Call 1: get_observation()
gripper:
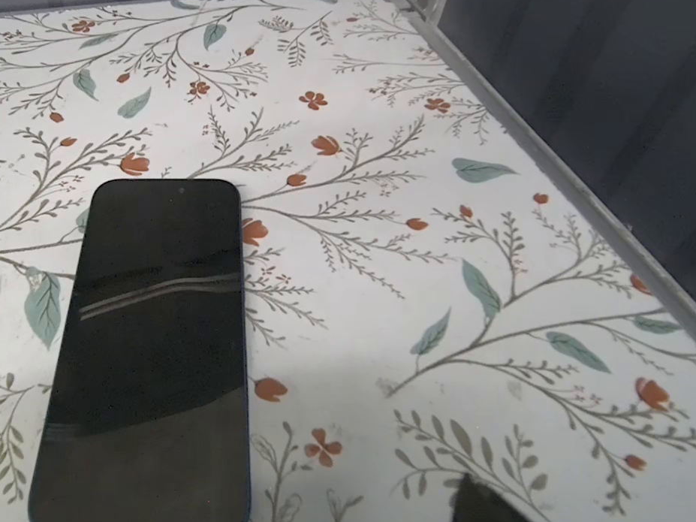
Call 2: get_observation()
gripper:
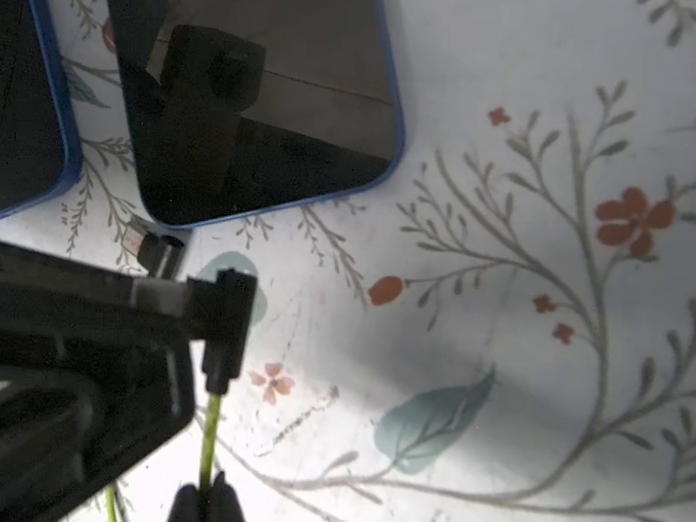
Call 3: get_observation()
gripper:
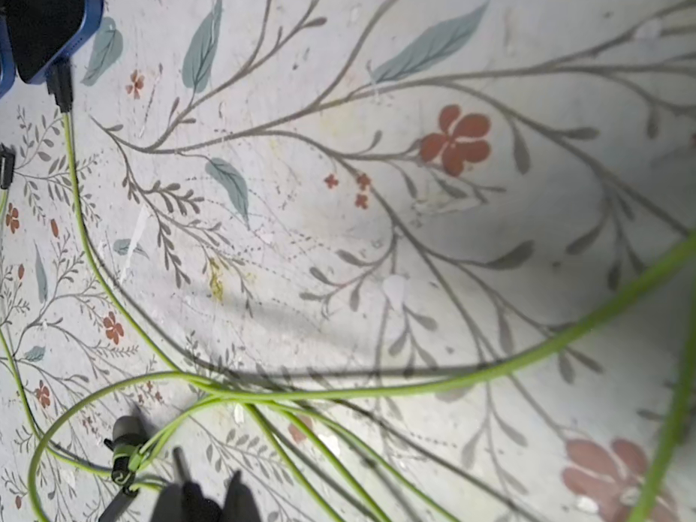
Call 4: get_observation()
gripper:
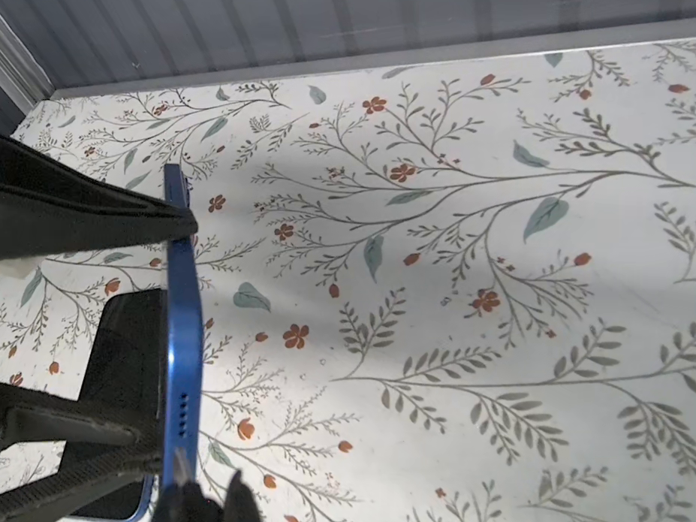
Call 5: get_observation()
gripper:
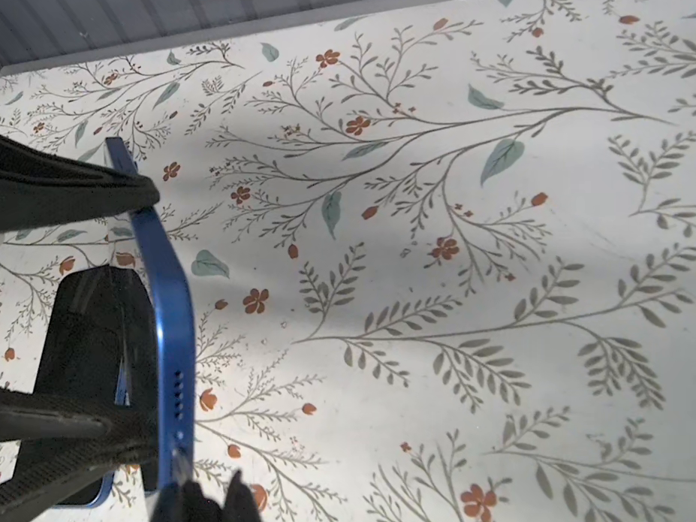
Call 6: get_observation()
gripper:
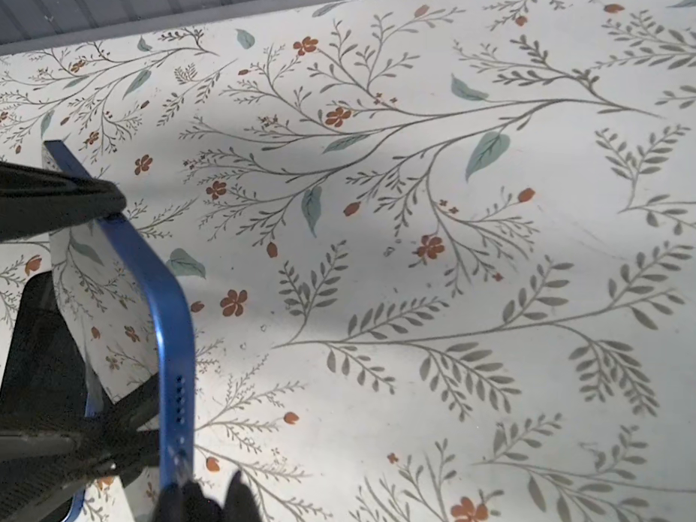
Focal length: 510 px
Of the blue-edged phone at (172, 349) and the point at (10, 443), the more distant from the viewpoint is the point at (10, 443).
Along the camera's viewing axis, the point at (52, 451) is 14.2 centimeters out.
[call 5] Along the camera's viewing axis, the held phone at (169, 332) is 9.8 centimeters out.
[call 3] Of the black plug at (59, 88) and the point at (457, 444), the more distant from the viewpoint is the black plug at (59, 88).
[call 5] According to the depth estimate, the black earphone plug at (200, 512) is 8.5 centimeters from the camera.
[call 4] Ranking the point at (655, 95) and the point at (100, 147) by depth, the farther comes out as the point at (100, 147).
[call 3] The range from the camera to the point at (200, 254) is 17.9 centimeters.
